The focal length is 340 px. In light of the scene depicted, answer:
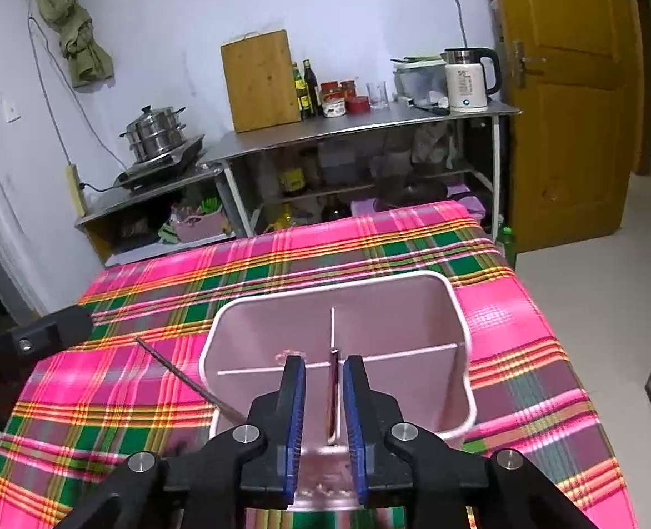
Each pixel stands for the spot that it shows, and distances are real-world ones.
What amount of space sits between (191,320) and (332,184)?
120.1 centimetres

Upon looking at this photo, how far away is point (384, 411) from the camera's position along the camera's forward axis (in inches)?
3.57

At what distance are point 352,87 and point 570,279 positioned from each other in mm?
1310

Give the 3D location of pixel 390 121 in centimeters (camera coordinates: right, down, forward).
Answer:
(22.4, -49.1, 109.3)

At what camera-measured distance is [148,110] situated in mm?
1176

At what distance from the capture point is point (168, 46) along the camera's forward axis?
1.25 meters

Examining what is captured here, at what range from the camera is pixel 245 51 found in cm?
128.3

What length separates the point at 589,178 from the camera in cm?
125.5

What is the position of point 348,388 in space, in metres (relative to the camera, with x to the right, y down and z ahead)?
(0.007, 0.039, 0.103)

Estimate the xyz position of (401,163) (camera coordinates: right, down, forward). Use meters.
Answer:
(0.338, -0.452, 1.460)

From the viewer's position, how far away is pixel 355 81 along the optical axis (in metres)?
1.39

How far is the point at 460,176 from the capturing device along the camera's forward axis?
1.47 metres

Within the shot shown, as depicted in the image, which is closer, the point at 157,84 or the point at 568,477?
the point at 568,477

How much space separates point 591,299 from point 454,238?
3.886 ft

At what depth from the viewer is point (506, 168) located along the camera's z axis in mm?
1309

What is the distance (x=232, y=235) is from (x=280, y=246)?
0.81 metres

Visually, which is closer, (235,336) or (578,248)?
(235,336)

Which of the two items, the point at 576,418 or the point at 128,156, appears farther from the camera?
the point at 128,156

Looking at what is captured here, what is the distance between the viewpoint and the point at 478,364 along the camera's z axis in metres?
0.29

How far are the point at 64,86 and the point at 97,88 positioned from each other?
0.797 feet

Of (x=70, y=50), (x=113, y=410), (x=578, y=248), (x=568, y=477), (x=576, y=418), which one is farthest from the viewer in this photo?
(x=578, y=248)

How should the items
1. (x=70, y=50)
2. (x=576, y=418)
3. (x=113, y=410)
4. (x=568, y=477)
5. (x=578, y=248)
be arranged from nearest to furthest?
(x=568, y=477), (x=576, y=418), (x=113, y=410), (x=70, y=50), (x=578, y=248)

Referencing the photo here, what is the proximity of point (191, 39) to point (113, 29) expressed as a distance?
17.76 inches
